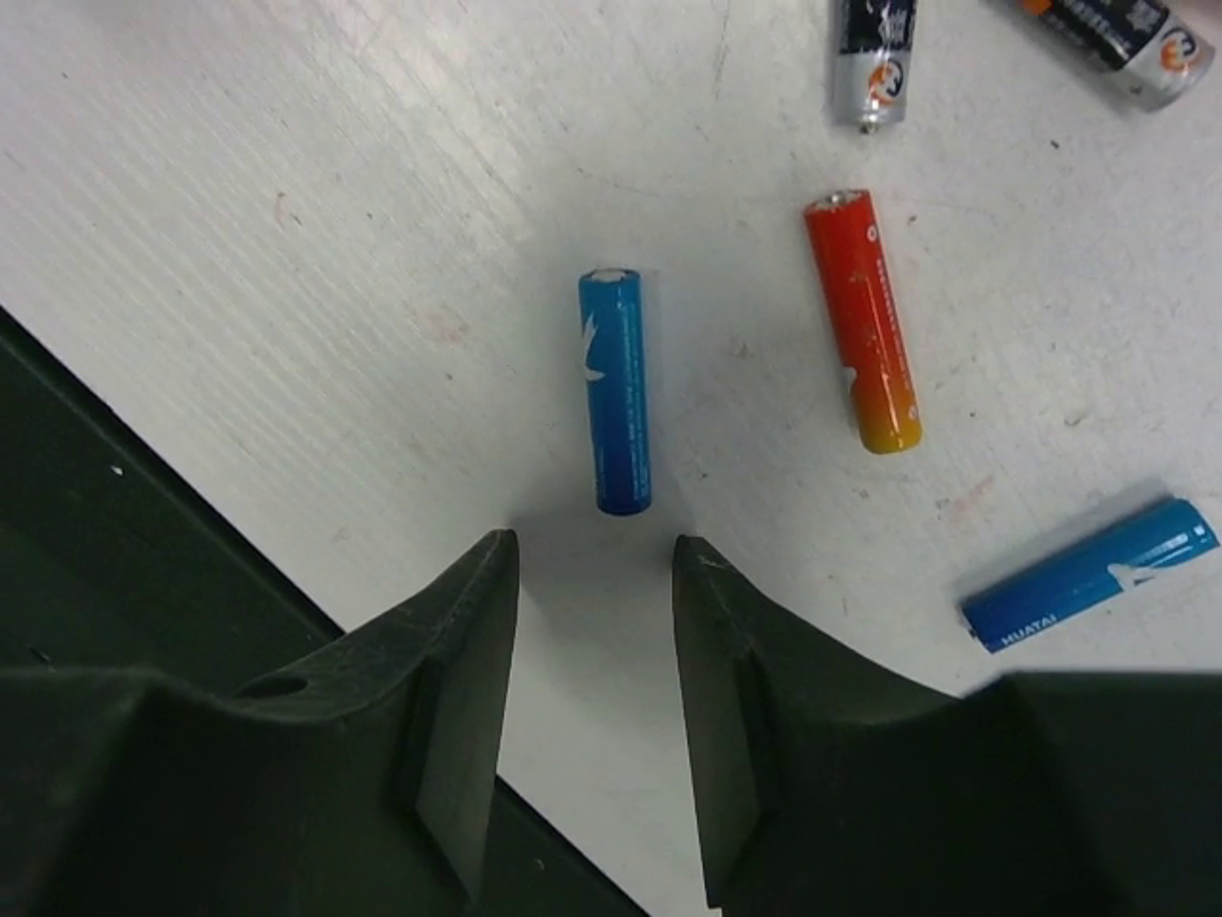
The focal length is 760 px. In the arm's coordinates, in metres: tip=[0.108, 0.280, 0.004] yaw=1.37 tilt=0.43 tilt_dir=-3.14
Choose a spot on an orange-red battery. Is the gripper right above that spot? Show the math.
Orange-red battery: pixel (842, 224)
Going straight down, the gripper lands at: (594, 541)
Offset right in the image ≈ 0.039 m
Offset up in the image ≈ 0.064 m
Image right, in the arm's axes = (cos(yaw), sin(yaw)) = (cos(1.37), sin(1.37)) = (0.199, 0.980)
Image up, in the arm's axes = (-sin(yaw), cos(yaw)) = (-0.980, 0.199)
Move = offset right × image right + offset up × image up = 0.039 × (0.199, 0.980) + 0.064 × (-0.980, 0.199) = (-0.055, 0.051) m
Goal = tip + move = (0.108, 0.280) + (-0.055, 0.051) = (0.053, 0.331) m
Length of the move = √((-0.055)² + 0.051²) = 0.075 m
Lined up (within 0.02 m)? 0.075 ≥ 0.02, so no
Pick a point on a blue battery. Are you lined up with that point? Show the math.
Blue battery: pixel (613, 323)
Going straight down, the gripper lands at: (594, 541)
Offset right in the image ≈ 0.005 m
Offset up in the image ≈ 0.048 m
Image right, in the arm's axes = (cos(yaw), sin(yaw)) = (cos(1.37), sin(1.37)) = (0.199, 0.980)
Image up, in the arm's axes = (-sin(yaw), cos(yaw)) = (-0.980, 0.199)
Move = offset right × image right + offset up × image up = 0.005 × (0.199, 0.980) + 0.048 × (-0.980, 0.199) = (-0.046, 0.014) m
Goal = tip + move = (0.108, 0.280) + (-0.046, 0.014) = (0.062, 0.294) m
Length of the move = √((-0.046)² + 0.014²) = 0.048 m
Lined up (within 0.02 m)? 0.048 ≥ 0.02, so no
